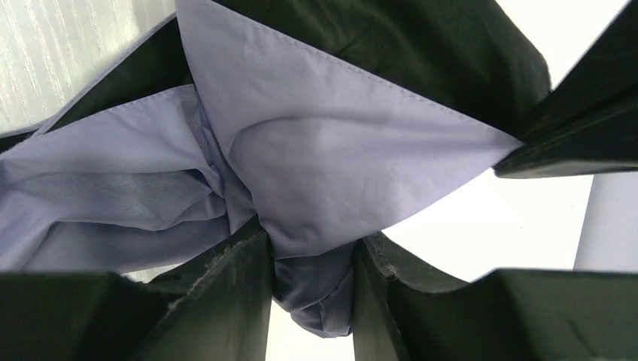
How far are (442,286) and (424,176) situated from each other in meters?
0.042

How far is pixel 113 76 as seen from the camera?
117mm

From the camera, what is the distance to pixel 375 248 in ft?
0.325

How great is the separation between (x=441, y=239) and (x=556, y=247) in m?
0.318

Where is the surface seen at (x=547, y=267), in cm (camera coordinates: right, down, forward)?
(34.3, 13.1, 47.7)

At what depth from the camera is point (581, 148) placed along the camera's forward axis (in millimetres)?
74

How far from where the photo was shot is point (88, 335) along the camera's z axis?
31 mm

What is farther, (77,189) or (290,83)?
(77,189)

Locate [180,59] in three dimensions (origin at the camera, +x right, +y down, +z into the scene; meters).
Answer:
(-0.053, -0.047, 0.125)

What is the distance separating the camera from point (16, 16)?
10.4cm

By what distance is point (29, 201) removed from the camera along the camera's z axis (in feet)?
0.347

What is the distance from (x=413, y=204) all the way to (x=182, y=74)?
3.92 inches

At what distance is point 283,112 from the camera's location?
94 mm

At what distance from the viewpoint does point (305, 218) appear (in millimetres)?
105

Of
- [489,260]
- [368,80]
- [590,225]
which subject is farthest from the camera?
[590,225]

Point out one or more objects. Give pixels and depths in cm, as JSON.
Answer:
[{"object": "umbrella", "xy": [338, 150], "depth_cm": 9.7}]

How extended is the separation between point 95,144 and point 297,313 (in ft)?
0.317

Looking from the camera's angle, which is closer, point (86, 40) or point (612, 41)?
point (612, 41)
